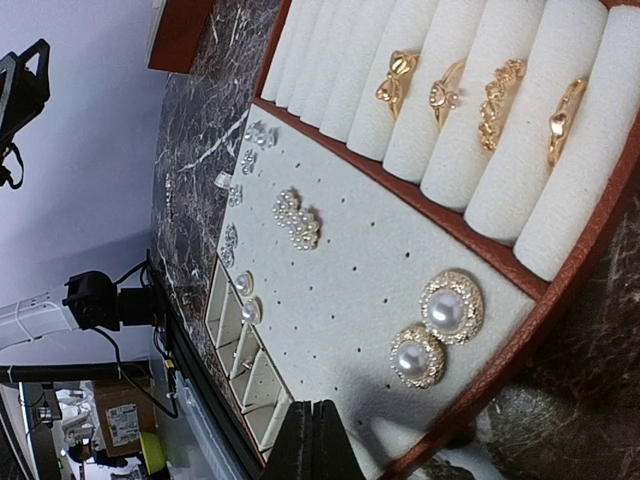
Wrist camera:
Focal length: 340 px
camera range to the point at column 134, row 131 (cm): 62.9
depth difference (the point at column 83, row 122 farther than the point at column 321, row 419) (cm): 48.5
camera range to the point at column 61, row 40 (cm): 49.1
